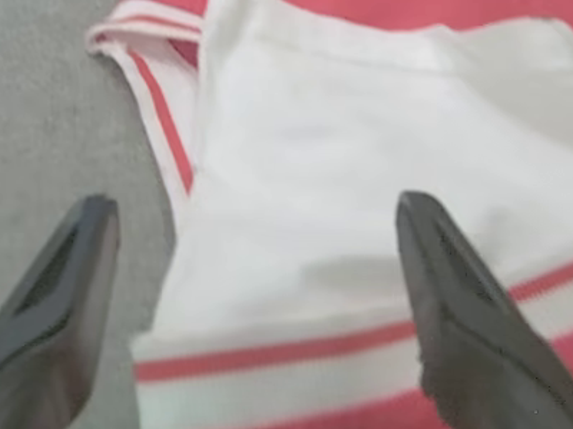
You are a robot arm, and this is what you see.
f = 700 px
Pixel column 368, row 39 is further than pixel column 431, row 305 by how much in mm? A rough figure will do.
116
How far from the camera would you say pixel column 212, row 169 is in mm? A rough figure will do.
167
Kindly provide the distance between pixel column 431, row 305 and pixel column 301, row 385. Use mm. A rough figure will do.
48
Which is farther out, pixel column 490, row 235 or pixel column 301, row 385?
pixel column 490, row 235
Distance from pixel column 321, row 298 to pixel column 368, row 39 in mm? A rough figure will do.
95
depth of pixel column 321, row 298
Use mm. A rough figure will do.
139
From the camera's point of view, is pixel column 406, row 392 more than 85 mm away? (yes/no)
Yes.
